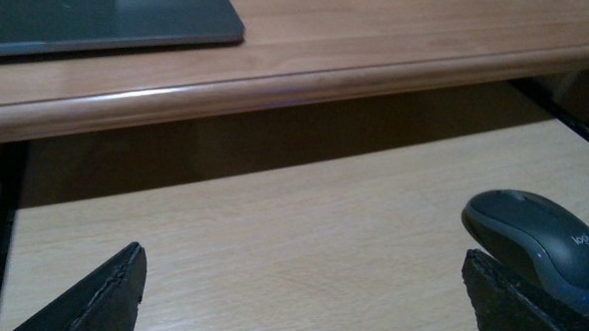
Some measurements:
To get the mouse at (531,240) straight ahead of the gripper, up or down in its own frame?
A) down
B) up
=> A)
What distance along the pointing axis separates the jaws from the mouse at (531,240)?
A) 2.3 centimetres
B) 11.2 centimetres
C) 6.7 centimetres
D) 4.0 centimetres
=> B)
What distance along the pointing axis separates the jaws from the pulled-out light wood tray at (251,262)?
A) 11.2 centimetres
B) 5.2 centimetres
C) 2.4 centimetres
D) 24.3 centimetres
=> A)
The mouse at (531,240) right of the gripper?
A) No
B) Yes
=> B)
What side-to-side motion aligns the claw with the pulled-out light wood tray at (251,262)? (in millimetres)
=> left 20 millimetres
